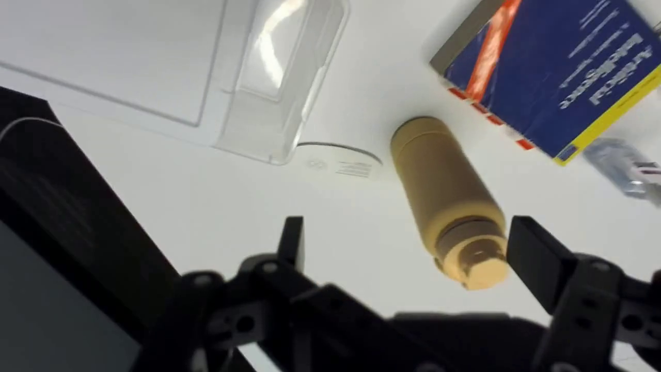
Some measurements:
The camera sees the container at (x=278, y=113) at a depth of 517 mm.
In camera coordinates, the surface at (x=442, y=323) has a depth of 95 mm.
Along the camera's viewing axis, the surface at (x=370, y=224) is 678 mm out.
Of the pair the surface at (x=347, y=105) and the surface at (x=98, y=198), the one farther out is the surface at (x=98, y=198).
